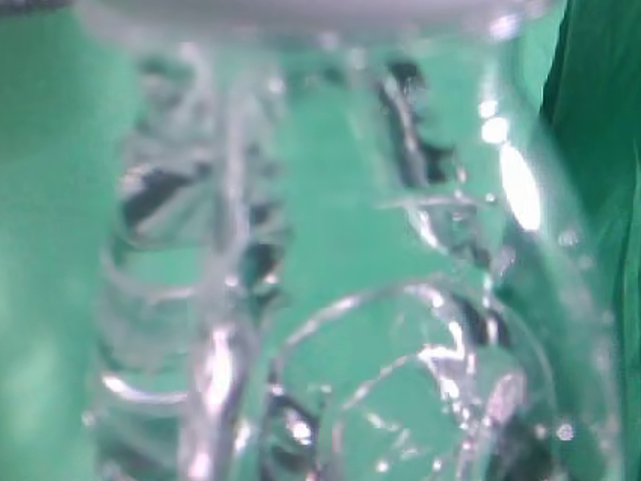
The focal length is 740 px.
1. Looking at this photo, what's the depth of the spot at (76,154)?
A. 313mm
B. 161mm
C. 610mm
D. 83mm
B.
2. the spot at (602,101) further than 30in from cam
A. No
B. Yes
A.
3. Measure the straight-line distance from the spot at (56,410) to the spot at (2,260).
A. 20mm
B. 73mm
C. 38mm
C.
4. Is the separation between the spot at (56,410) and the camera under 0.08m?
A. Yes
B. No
B.
